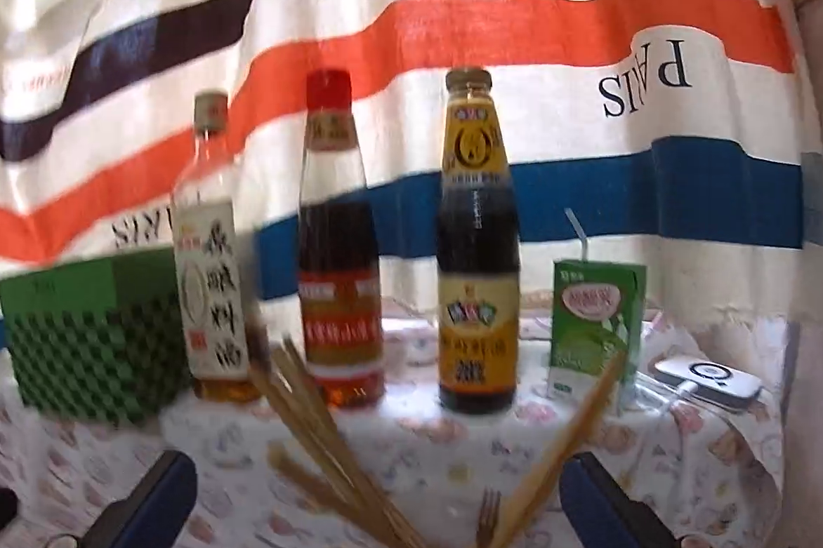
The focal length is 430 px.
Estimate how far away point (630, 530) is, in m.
0.07
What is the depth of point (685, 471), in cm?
25.5
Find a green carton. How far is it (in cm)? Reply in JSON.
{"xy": [95, 332], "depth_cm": 27.4}
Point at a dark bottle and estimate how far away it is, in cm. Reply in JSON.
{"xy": [477, 215], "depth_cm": 26.5}
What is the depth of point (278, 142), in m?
0.31
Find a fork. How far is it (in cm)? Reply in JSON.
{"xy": [481, 529], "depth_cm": 23.7}
